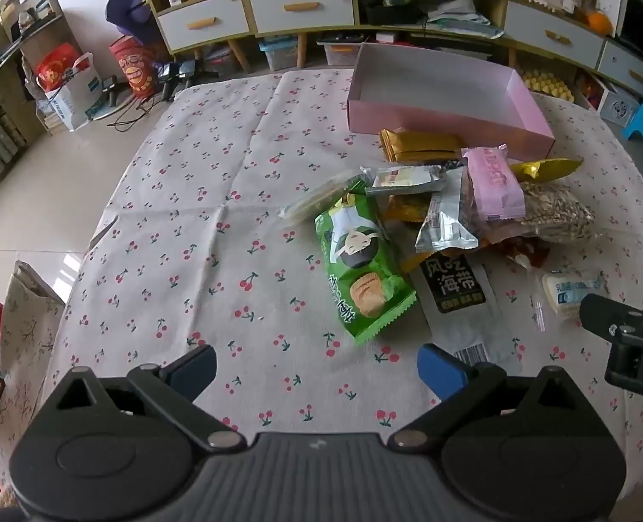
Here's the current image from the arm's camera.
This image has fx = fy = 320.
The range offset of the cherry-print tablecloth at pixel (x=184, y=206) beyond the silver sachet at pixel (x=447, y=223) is eleven centimetres.
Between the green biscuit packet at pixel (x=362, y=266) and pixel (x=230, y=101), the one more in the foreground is the green biscuit packet at pixel (x=362, y=266).
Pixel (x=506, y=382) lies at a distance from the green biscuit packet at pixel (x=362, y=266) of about thirteen centimetres.
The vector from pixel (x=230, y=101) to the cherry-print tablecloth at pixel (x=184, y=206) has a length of twenty-one centimetres.
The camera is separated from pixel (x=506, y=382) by eight centimetres.
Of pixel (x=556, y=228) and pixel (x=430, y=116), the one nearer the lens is pixel (x=556, y=228).
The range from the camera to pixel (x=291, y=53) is one hundred five centimetres.
